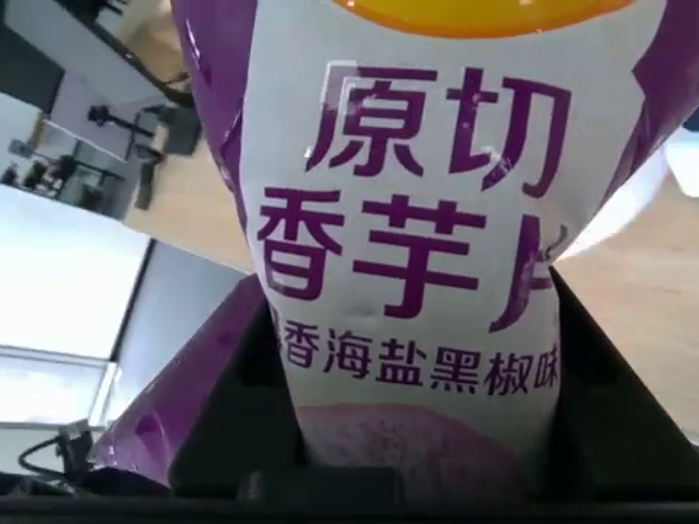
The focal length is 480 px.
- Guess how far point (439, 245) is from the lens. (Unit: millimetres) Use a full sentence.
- In camera coordinates, point (439, 245) has a depth of 63 millimetres.
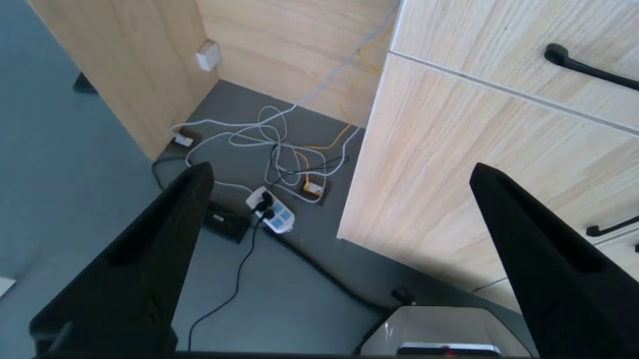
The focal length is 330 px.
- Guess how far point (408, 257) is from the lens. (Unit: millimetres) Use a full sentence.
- In camera coordinates, point (408, 257) has a depth of 925 millimetres.
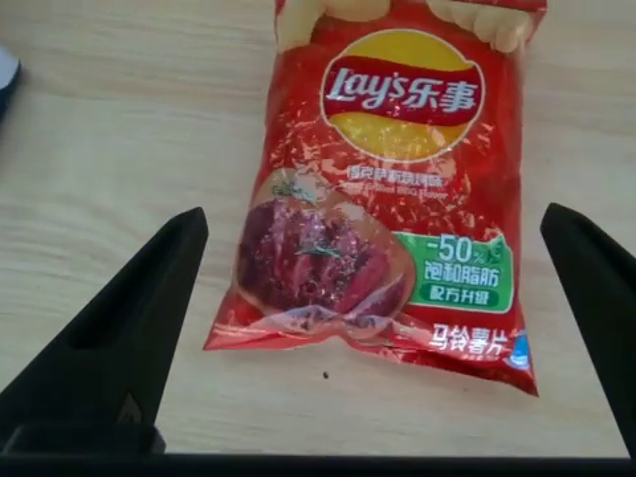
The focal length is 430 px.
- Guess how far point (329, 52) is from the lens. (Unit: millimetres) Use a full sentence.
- In camera coordinates, point (329, 52) has a depth of 226 millimetres.
